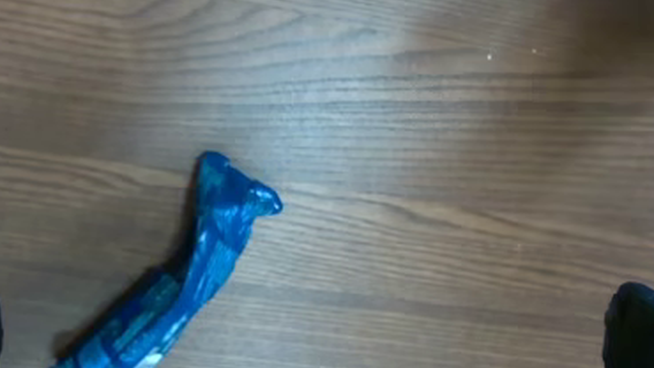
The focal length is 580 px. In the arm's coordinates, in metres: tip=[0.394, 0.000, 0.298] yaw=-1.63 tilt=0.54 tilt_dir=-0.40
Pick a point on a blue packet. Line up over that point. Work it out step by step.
Blue packet: at (117, 356)
Going straight down, the gripper lands at: (209, 184)
Offset right in the picture ≈ -0.054 m
Offset up in the picture ≈ -0.101 m
Picture right, in the arm's axes = (cos(yaw), sin(yaw)) = (cos(-1.63), sin(-1.63)) = (-0.059, -0.998)
Picture up, in the arm's axes = (-sin(yaw), cos(yaw)) = (0.998, -0.059)
Move = offset right × picture right + offset up × picture up = -0.054 × (-0.059, -0.998) + (-0.101) × (0.998, -0.059) = (-0.098, 0.060) m
New position = tip + move = (0.394, 0.000) + (-0.098, 0.060) = (0.296, 0.060) m
Distance to move = √((-0.098)² + 0.060²) = 0.115 m
Lined up before moving (within 0.02 m)? 0.115 ≥ 0.02, so no
